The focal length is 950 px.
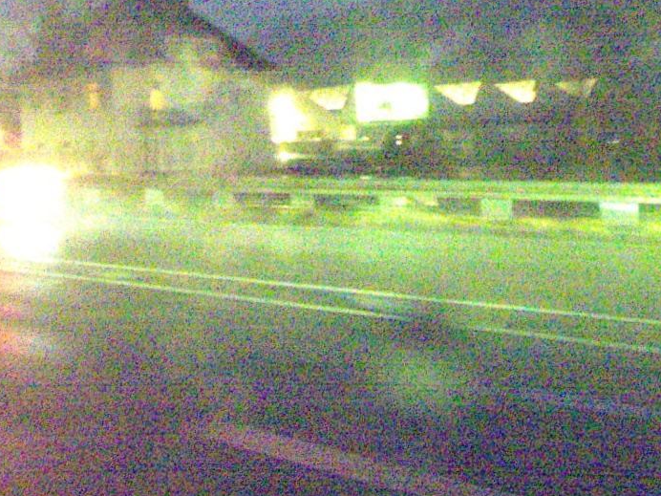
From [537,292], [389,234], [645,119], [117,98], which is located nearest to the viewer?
[537,292]

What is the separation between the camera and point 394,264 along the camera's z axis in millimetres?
11531

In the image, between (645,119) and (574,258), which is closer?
(574,258)

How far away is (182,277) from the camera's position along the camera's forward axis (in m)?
10.5

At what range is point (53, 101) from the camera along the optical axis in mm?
62066

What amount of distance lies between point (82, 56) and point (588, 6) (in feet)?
145

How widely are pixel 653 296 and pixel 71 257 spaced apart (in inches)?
293

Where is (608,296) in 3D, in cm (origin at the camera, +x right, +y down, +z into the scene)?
(259, 42, 923)

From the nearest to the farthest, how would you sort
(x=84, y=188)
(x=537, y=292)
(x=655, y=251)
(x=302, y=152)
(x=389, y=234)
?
(x=537, y=292)
(x=655, y=251)
(x=389, y=234)
(x=84, y=188)
(x=302, y=152)

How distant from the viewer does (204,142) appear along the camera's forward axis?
5975 centimetres

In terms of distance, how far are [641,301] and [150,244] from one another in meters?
7.93

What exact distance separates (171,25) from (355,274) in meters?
56.1

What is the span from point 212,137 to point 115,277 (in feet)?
174

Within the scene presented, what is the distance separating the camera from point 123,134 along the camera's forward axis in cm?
5781

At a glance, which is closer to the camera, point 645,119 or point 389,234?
point 389,234

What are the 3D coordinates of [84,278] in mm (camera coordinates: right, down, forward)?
(-2787, 337, 10743)

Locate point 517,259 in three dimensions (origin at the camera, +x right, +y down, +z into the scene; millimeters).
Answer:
(2210, 116, 11637)

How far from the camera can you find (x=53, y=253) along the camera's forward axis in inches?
520

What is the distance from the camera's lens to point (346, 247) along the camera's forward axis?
1335 centimetres

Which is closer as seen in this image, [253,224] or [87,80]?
[253,224]

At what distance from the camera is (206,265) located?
38.3ft

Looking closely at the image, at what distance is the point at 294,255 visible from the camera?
12660mm

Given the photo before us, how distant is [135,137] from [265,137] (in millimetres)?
10937
